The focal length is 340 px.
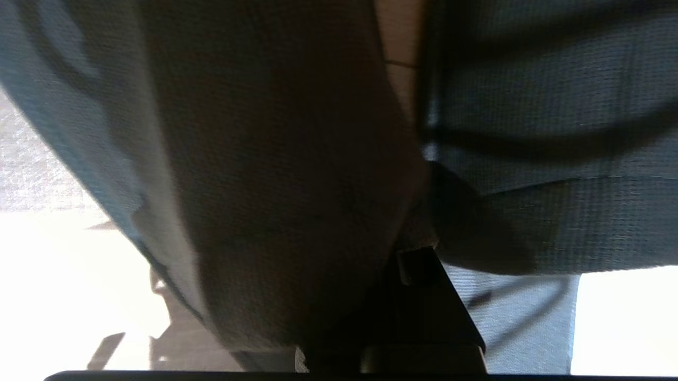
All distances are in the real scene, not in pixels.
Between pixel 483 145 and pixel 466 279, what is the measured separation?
2.59 inches

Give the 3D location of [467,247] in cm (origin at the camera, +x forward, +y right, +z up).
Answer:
(13.4, 4.9, -2.2)

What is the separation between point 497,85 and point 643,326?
194 millimetres

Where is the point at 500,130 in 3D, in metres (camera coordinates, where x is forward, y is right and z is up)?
(0.120, 0.056, 0.021)

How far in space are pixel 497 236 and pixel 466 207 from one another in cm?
1.5

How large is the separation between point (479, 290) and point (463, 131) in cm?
7.9

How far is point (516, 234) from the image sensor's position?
0.404ft

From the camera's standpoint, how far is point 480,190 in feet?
0.432

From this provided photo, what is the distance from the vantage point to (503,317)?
165 millimetres

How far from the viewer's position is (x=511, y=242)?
0.125 metres

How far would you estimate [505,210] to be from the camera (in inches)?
4.97

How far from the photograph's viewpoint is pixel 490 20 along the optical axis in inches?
4.46

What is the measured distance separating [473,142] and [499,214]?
0.093 ft

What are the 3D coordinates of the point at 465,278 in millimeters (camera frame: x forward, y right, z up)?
(157, 57, -40)

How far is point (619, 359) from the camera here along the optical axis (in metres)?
0.208

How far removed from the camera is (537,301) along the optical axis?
0.168 metres

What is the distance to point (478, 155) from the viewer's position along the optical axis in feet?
0.419

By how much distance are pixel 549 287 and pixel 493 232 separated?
0.228 feet
